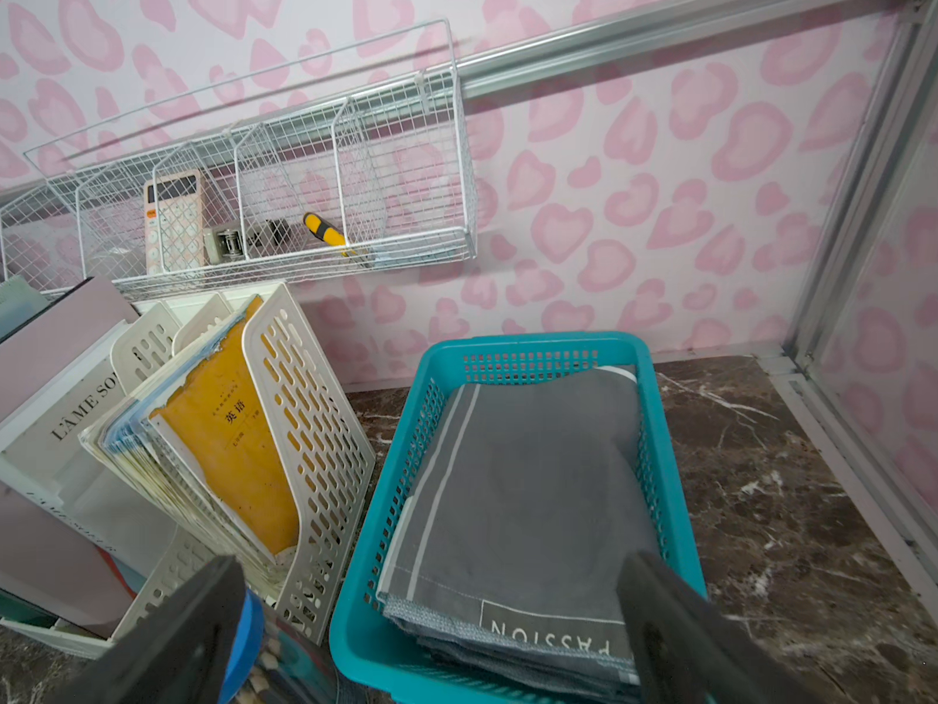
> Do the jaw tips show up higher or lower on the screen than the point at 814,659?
higher
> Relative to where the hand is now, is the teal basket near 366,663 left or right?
left
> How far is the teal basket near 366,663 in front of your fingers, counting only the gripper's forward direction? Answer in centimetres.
about 9.8 centimetres
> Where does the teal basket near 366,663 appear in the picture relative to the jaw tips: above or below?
below
